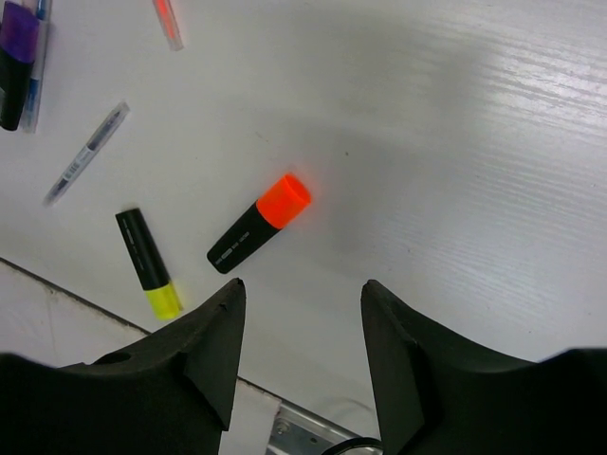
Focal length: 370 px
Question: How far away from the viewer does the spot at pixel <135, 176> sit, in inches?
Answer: Roughly 12.2 in

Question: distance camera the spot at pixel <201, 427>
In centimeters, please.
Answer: Roughly 8.5 cm

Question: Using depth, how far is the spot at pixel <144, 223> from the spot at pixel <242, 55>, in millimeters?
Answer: Roughly 168 mm

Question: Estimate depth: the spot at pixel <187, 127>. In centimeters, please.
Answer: Roughly 27.6 cm

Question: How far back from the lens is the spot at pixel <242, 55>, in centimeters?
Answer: Roughly 24.2 cm

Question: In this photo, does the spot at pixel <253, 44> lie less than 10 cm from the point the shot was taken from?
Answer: Nope

